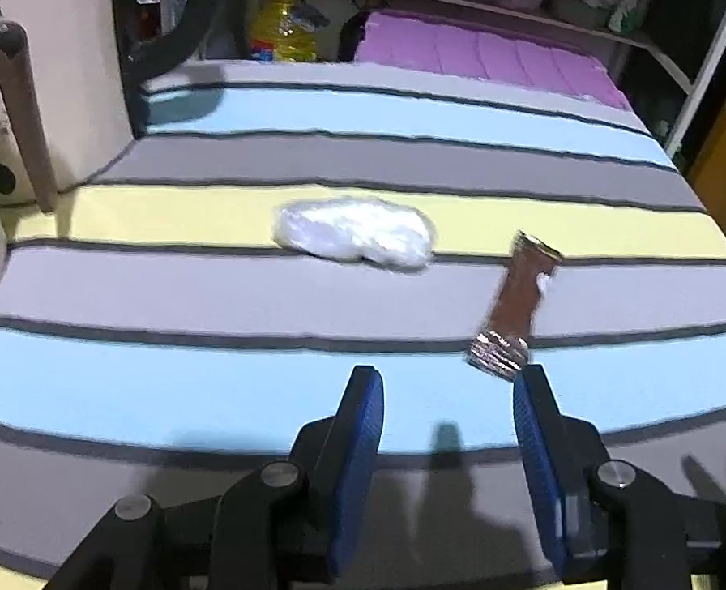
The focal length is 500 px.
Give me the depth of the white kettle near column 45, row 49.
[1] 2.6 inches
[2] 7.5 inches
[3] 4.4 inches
2
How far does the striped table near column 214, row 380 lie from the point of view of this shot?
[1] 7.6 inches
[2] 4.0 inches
1
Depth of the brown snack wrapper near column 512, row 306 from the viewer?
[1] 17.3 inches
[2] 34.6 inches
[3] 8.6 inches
3
